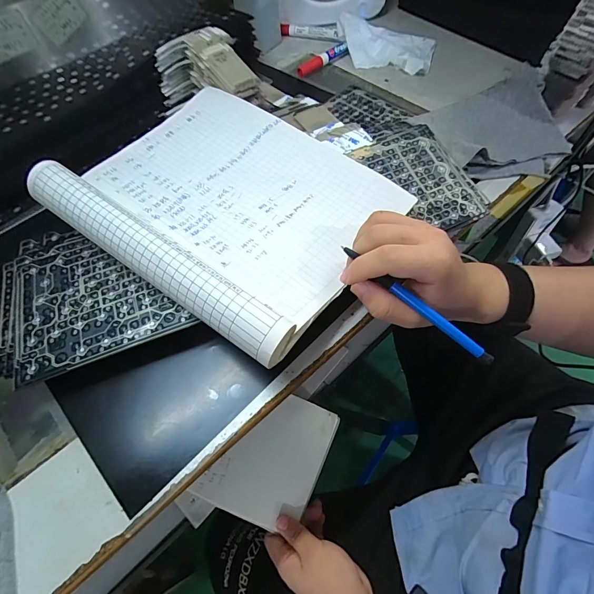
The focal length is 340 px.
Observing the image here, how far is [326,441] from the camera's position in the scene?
0.432m

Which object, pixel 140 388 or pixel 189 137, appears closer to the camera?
pixel 140 388

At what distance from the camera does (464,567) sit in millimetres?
339

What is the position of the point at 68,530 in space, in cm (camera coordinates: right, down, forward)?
(-15.9, 16.3, 23.7)

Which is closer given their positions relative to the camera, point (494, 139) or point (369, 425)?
point (494, 139)

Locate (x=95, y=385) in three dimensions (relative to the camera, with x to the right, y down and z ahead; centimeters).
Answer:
(-17.1, 7.5, 28.8)

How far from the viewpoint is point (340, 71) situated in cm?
52.7

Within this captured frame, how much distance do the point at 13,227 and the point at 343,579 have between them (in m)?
0.525

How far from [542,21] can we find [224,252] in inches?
21.59

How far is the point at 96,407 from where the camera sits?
0.918 feet

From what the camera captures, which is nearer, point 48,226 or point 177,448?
point 177,448

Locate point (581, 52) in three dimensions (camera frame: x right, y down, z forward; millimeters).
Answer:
(315, -271, 377)

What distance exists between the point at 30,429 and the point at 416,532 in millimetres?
401

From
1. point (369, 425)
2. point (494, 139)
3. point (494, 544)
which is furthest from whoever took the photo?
point (369, 425)

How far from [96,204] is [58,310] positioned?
3.82 inches

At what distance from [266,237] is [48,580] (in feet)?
0.942

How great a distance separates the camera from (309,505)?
0.417m

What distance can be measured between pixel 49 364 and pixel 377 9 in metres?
0.737

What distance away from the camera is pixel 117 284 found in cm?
30.4

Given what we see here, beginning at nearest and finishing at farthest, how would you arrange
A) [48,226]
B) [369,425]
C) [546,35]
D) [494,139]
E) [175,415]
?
[175,415] < [48,226] < [494,139] < [546,35] < [369,425]

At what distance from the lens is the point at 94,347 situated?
0.900 feet

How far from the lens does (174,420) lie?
278 millimetres

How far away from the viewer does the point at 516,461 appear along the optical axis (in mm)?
353
